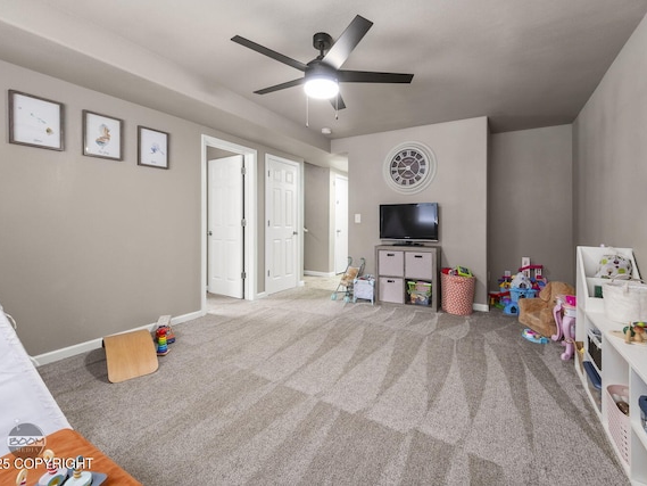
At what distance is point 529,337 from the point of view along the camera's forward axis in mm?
2728

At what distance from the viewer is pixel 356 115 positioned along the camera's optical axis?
3674 millimetres

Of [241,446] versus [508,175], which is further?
[508,175]

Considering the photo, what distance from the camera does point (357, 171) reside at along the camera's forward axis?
14.9ft

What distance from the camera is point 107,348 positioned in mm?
2301

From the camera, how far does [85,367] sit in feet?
7.71

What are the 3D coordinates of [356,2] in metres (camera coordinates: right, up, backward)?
(0.20, 1.44, -1.83)

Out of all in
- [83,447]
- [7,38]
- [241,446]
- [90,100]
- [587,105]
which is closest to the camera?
[83,447]

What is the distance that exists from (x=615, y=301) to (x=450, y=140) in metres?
2.73

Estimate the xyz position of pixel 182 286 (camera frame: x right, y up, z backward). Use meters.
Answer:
(-1.54, -0.47, -3.41)

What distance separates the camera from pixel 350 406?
180cm

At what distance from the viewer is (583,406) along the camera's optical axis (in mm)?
1721

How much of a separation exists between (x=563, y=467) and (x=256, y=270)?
12.1 ft

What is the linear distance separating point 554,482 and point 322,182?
17.7ft

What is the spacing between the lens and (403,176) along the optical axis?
420 centimetres

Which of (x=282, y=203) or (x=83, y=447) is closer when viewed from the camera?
(x=83, y=447)

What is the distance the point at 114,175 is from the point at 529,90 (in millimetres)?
3984

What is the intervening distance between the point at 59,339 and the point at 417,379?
2785mm

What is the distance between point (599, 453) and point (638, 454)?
190mm

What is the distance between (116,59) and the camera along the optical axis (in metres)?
2.23

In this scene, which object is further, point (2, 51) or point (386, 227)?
point (386, 227)

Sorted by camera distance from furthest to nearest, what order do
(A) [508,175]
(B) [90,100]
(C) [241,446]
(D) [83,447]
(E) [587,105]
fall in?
(A) [508,175] → (E) [587,105] → (B) [90,100] → (C) [241,446] → (D) [83,447]

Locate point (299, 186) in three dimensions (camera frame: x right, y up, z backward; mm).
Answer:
(-392, 949, -5124)
